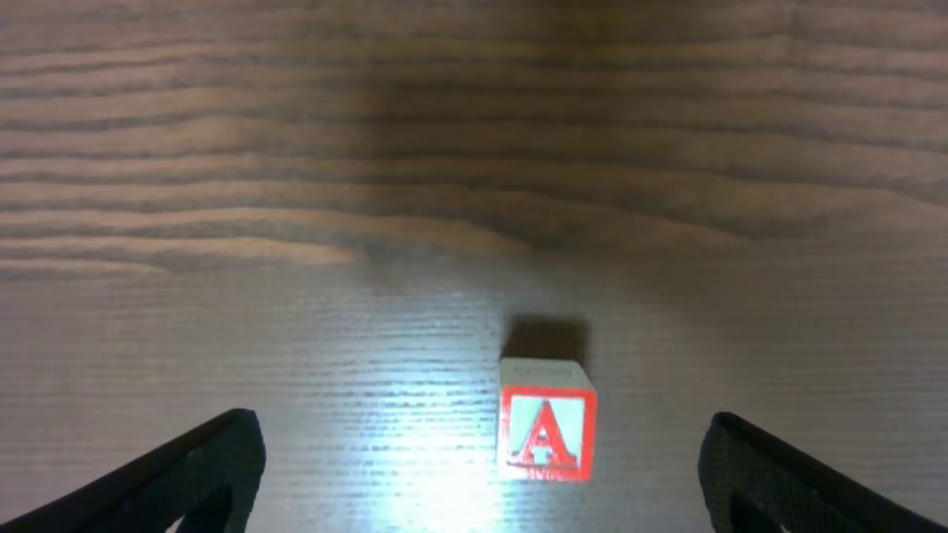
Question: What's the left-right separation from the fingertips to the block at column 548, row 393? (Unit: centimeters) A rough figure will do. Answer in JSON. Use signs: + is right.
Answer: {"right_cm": 2}

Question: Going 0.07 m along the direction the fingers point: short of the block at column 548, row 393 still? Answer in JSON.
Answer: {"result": false}

